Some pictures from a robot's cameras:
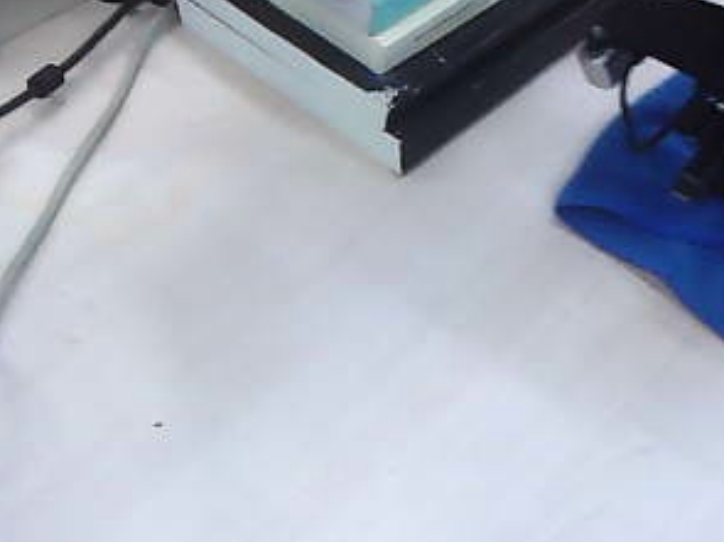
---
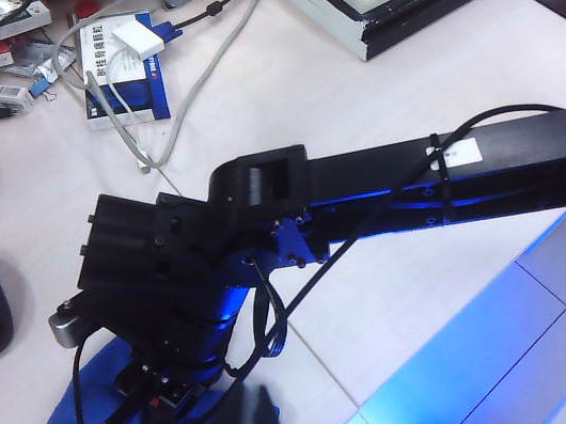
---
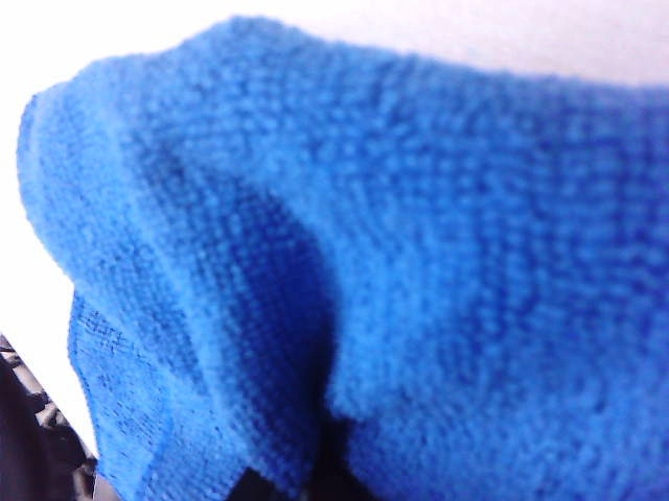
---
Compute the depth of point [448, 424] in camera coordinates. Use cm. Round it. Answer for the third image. Estimated at 7 centimeters.
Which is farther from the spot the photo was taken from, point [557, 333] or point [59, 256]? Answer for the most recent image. Farther: point [59, 256]
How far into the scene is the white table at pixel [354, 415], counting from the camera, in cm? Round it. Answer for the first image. Looks like 59 centimeters.
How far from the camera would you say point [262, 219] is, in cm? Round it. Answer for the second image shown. That's 26 centimeters.
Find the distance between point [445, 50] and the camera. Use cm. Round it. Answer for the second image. Estimated at 70 centimeters.
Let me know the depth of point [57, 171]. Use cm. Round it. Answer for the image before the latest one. I'd estimate 58 centimeters.
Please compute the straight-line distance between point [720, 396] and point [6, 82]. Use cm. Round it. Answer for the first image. My estimate is 49 centimeters.
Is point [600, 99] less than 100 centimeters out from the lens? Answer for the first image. Yes.
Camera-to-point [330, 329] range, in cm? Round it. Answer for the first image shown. I'd say 62 centimeters.
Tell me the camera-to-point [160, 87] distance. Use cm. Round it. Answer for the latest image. Maybe 7 centimeters.
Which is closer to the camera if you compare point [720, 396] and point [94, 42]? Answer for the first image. Point [720, 396] is closer to the camera.
